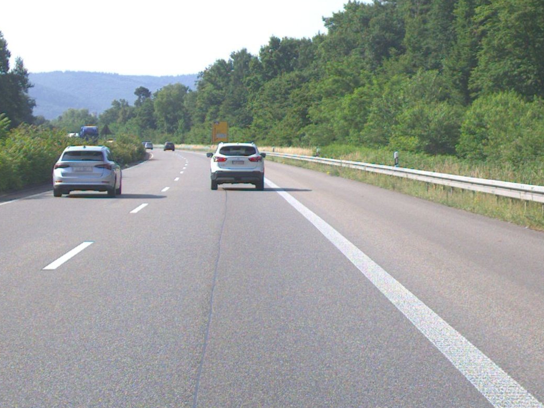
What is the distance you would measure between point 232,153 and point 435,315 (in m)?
42.4

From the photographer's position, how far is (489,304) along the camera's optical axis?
17.4 m

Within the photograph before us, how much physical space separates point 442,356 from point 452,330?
1.92 metres

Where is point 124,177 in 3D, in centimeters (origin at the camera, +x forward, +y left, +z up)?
(4908, 406, 73)

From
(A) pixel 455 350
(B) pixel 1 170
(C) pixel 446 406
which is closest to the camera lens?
(C) pixel 446 406

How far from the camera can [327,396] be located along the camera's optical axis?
11129 mm

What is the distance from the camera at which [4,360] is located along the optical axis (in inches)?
494

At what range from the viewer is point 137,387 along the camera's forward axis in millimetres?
11309

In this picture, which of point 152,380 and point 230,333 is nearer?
point 152,380

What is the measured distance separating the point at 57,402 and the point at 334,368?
7.92 feet

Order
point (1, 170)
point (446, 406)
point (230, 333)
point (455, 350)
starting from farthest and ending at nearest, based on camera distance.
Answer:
point (1, 170) → point (230, 333) → point (455, 350) → point (446, 406)

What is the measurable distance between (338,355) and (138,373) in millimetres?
1861

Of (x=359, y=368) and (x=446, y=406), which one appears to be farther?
(x=359, y=368)

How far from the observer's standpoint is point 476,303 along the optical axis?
688 inches

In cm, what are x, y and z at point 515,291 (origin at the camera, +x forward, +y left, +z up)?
(1885, -256, -92)

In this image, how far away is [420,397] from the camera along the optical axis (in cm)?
1106

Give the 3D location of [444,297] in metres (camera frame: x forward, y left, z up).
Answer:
(17.98, -1.73, -0.94)

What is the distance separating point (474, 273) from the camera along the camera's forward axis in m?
21.4

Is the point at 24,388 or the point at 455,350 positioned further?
the point at 455,350

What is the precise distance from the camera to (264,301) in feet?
56.9

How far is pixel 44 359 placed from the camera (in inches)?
497

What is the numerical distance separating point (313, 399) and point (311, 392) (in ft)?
1.06

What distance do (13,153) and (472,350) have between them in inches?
1519
